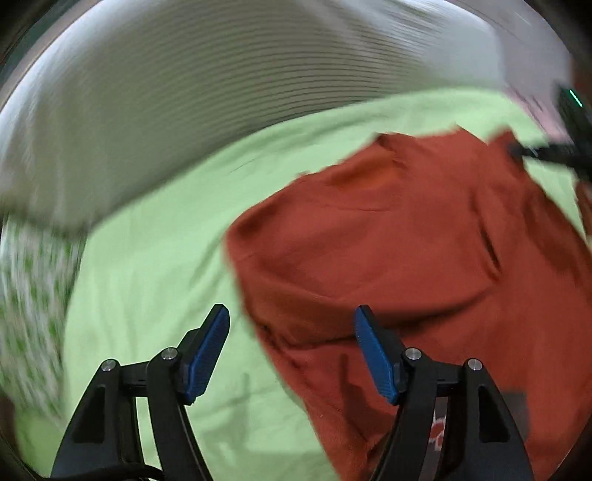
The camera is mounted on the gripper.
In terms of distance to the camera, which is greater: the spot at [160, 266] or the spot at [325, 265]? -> spot at [160, 266]
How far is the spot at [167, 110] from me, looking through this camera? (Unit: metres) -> 0.258
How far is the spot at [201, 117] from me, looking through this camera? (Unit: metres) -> 0.293
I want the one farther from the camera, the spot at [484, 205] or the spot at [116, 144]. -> spot at [116, 144]
